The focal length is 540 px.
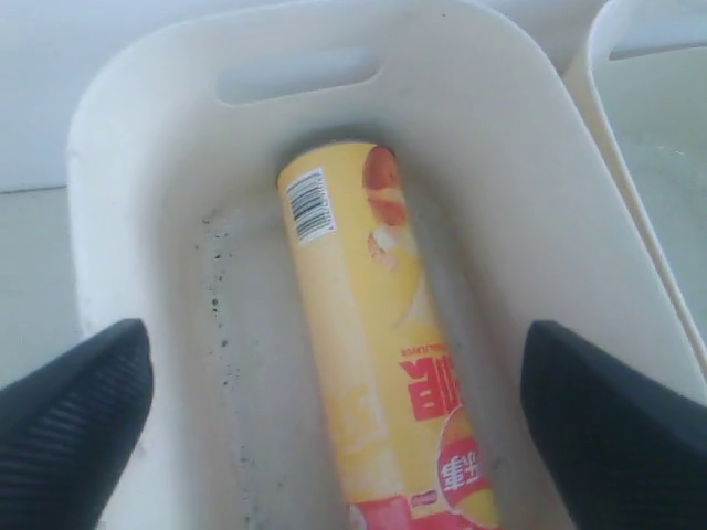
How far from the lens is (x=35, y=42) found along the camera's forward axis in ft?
0.748

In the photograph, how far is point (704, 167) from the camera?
0.349 metres

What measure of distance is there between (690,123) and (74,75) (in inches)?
13.70

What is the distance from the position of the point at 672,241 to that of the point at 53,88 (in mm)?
349

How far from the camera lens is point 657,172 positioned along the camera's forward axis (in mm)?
348

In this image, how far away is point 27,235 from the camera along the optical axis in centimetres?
33.3

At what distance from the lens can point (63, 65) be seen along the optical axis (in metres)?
0.244

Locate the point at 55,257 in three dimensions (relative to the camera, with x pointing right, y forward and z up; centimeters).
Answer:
(-17.7, 32.9, -1.0)

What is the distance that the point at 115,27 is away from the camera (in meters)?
0.227

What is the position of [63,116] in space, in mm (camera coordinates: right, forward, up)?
(-145, 278, 63)

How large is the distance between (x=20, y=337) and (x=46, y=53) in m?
0.165

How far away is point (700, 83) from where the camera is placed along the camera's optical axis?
0.310m

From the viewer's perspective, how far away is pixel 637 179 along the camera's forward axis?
1.134 ft

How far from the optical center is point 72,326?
12.39 inches

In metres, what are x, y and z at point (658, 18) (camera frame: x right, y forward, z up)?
(0.138, 0.247, 0.100)
